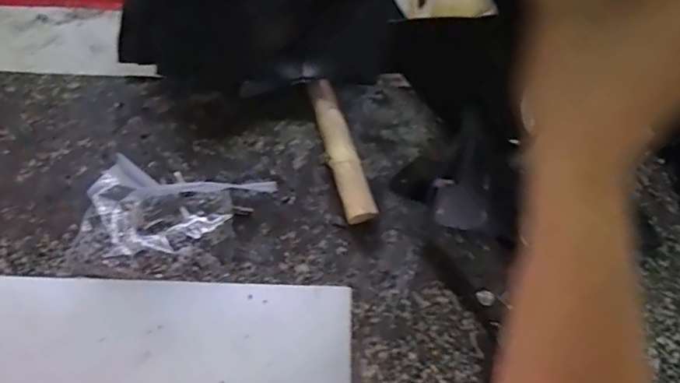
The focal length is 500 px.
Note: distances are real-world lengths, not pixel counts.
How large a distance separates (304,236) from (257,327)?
0.303 feet

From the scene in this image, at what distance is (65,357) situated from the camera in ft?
1.112

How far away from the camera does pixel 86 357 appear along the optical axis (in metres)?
0.340

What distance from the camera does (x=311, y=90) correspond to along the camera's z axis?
0.470 metres

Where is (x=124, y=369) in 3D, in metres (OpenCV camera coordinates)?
(-0.146, 0.120, 0.339)

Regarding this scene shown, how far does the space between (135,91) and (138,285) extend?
0.680 feet

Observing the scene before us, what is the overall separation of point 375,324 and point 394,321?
1.6cm

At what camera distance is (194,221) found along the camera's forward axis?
0.392 meters

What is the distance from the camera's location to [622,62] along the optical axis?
0.601 feet

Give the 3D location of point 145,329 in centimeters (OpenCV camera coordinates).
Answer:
(-13.6, 9.6, 35.0)

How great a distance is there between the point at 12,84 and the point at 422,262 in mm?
418

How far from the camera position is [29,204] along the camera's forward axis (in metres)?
0.419

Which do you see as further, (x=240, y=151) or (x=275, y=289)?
(x=240, y=151)

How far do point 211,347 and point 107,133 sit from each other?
23.0 cm

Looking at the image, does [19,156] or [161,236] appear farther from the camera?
[19,156]

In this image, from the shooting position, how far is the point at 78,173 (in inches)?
17.23

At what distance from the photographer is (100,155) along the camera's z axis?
1.468 ft

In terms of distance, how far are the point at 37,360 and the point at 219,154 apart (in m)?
0.211

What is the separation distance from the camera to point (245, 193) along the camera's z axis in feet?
1.417

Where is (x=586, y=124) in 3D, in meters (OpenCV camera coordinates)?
(0.094, -0.026, 0.192)

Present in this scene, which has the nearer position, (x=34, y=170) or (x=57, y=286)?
(x=57, y=286)

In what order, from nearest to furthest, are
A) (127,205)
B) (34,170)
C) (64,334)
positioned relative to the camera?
(64,334)
(127,205)
(34,170)

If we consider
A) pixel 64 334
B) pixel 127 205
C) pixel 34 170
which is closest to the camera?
pixel 64 334
